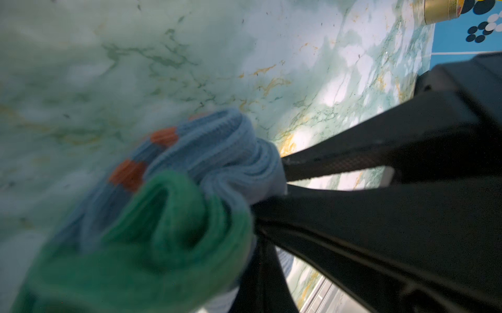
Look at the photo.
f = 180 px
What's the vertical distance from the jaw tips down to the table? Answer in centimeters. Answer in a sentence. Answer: The drop is 2.5 cm.
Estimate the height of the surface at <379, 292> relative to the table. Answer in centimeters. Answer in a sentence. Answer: It's 7.6 cm up.
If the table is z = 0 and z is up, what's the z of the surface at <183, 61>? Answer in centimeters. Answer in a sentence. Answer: Its height is 0.0 cm.
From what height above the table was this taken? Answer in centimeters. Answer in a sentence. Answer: The camera is at 8.7 cm.
